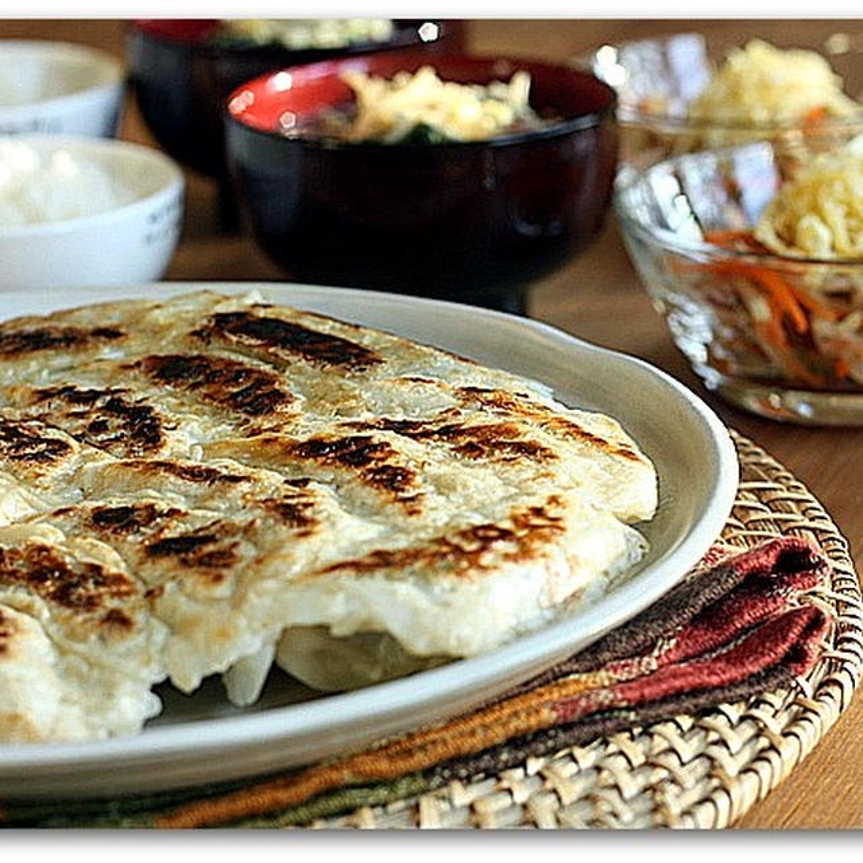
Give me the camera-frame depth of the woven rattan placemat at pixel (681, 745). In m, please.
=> 0.838 metres
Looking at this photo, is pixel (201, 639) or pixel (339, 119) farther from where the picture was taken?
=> pixel (339, 119)
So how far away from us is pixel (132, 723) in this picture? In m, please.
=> 0.799 metres
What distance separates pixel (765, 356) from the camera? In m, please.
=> 1.087 metres
